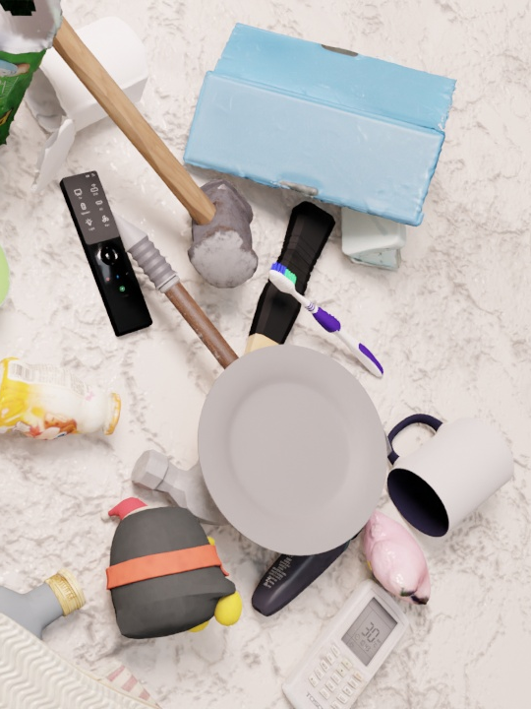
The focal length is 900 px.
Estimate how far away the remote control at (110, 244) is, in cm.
81.1
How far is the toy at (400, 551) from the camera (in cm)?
84.2
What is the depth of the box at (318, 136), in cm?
84.8
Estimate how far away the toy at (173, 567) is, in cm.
74.0
